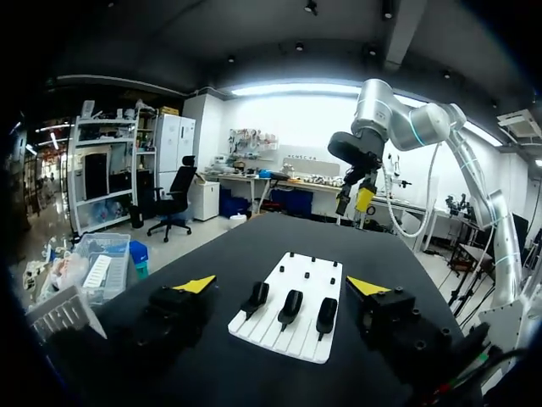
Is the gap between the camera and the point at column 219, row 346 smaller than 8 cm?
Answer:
No.
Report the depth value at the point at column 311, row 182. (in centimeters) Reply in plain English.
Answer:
The distance between the lens and the point at column 311, row 182 is 283.2 cm.
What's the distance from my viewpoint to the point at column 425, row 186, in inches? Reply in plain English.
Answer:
The distance from the camera to the point at column 425, row 186 is 97.4 in.
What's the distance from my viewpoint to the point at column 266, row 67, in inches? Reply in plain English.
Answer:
Relative to the camera, the point at column 266, row 67 sits at a depth of 100.7 in.
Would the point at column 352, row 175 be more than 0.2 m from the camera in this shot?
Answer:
Yes.
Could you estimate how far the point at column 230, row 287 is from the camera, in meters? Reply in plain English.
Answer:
Measured from the camera, the point at column 230, row 287 is 0.339 m away.
